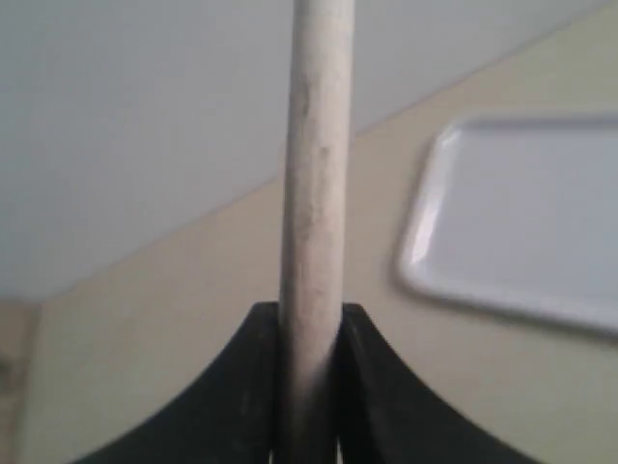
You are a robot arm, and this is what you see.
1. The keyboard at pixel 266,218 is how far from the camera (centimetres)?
Can't see any keyboard
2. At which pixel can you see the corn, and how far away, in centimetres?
No corn visible
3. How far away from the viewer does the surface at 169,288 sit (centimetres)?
50.0 centimeters
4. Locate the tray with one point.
521,222
